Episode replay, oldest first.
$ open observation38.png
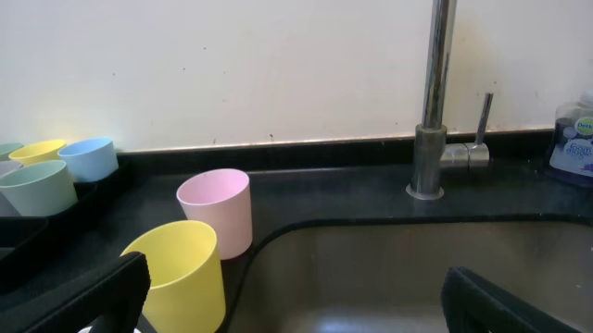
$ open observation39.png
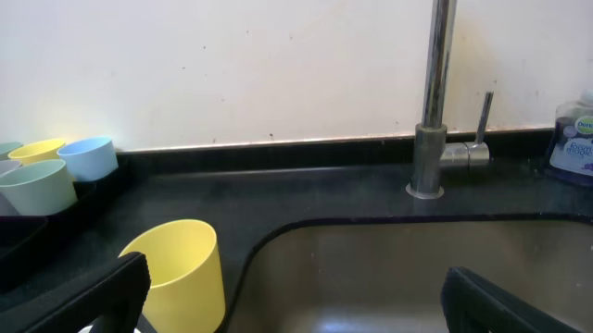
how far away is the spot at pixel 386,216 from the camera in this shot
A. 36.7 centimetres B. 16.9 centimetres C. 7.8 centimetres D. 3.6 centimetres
A
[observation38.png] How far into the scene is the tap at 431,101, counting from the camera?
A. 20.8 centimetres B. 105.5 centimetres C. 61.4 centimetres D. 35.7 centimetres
D
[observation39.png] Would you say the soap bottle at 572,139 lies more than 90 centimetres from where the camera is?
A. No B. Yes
A
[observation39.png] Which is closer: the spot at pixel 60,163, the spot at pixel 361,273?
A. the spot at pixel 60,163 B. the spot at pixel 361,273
B
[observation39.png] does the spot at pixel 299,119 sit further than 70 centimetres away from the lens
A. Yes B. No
B
